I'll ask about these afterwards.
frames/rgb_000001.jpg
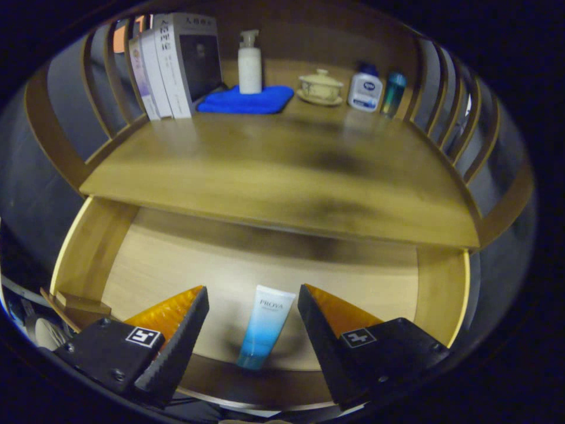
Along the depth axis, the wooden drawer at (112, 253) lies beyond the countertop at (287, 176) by 28 mm.
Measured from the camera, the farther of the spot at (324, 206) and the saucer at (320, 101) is the saucer at (320, 101).
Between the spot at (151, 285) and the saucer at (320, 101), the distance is 439 mm.
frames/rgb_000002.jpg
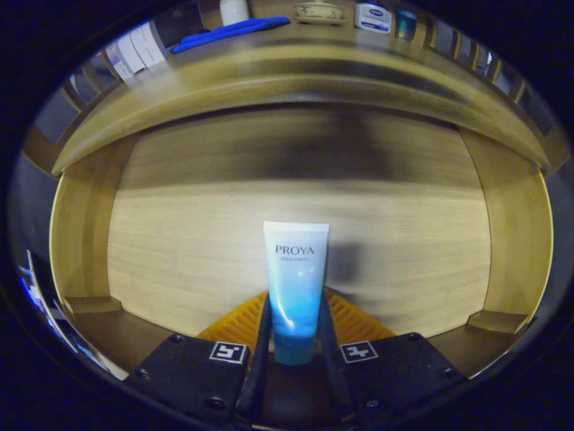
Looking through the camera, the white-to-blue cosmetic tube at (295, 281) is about 111 mm away.
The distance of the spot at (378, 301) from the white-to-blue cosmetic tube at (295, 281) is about 85 mm.
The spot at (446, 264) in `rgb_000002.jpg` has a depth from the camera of 129 mm.
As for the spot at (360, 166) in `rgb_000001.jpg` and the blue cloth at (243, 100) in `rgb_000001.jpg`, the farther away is the blue cloth at (243, 100) in `rgb_000001.jpg`.
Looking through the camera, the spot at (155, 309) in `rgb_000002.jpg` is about 145 mm away.
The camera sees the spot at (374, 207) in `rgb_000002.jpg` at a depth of 153 mm.
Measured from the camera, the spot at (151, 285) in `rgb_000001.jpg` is 191 mm away.
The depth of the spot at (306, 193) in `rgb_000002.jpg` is 162 mm.
